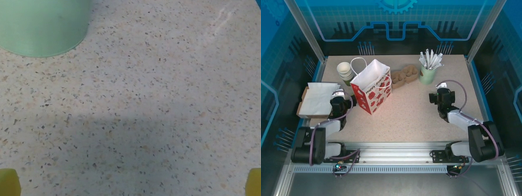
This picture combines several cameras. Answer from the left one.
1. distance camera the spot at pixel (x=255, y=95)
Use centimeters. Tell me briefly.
The spot at pixel (x=255, y=95) sits about 27.0 cm away.
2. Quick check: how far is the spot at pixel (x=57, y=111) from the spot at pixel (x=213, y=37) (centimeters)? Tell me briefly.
Around 22.3 cm, point to point.
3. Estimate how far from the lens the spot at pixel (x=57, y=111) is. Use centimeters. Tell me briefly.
19.5 cm from the camera.
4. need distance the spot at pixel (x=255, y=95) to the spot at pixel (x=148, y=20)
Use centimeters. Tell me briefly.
Looks like 15.7 cm.
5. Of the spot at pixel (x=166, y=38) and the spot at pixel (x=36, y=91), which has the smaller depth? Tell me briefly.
Should be the spot at pixel (x=36, y=91).
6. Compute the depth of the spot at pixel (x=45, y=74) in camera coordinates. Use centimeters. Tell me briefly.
Estimated at 21.0 cm.
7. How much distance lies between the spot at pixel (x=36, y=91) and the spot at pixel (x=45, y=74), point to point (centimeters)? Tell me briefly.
Best guess: 2.0 cm.
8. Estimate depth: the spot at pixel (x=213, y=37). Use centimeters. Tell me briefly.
I'd estimate 30.3 cm.
